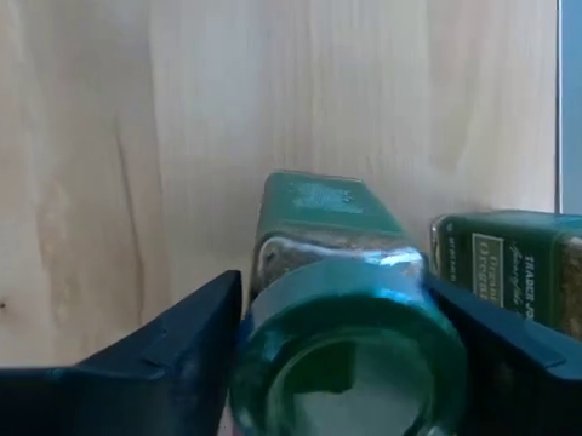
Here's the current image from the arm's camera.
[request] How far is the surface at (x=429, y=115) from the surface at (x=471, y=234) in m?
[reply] 0.061 m
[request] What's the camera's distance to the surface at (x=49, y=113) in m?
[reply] 0.195 m
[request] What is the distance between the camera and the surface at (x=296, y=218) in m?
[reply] 0.098 m
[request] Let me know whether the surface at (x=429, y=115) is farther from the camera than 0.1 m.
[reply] Yes
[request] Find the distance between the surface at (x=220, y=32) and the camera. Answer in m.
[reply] 0.166 m
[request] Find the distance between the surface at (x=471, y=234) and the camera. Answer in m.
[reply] 0.164 m
